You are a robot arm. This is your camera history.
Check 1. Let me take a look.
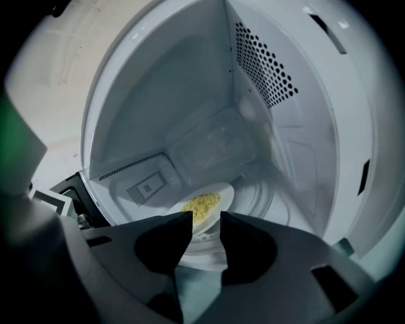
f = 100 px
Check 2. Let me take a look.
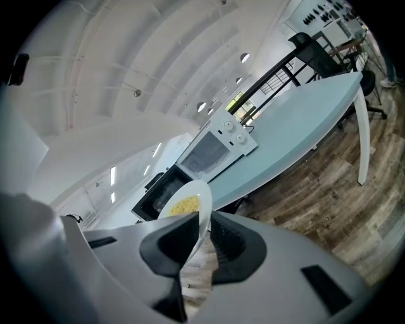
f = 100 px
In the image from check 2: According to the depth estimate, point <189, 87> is 3658 millimeters from the camera.
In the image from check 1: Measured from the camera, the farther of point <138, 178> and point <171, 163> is point <171, 163>.
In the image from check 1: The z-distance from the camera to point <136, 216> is 183 millimeters.
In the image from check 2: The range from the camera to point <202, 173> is 690 millimeters.
